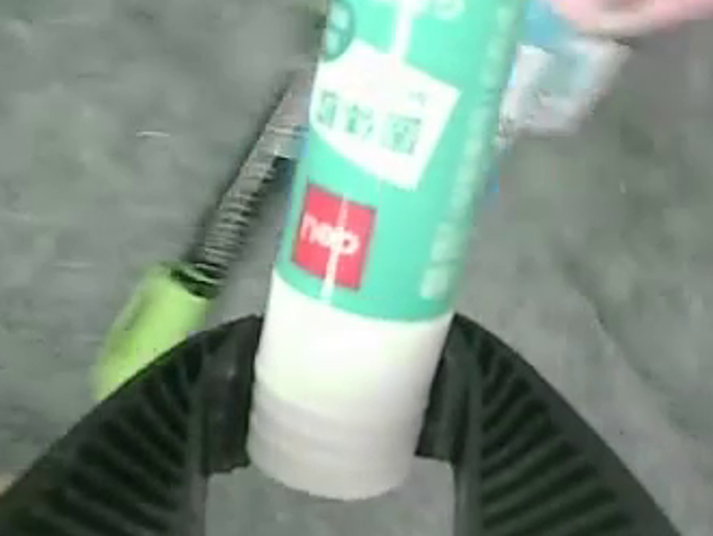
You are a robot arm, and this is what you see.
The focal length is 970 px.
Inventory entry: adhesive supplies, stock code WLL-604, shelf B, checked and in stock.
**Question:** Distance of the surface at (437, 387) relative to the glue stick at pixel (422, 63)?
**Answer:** 4.2 cm.

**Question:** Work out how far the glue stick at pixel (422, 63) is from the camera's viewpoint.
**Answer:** 10.3 cm.

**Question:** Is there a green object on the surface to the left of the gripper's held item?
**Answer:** Yes, a light green object lies on the surface to the left.

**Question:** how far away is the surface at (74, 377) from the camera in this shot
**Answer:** 25.5 cm.

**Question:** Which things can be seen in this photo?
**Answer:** The photo shows a green and white glue stick, two black gripper fingers, a light green object with a dark ridged shaft, a blurred blue and white item, part of what appears to be a hand, and a grey surface.

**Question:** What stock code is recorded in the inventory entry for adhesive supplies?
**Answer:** The recorded stock code is WLL-604.

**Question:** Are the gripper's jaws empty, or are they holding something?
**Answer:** Holding something

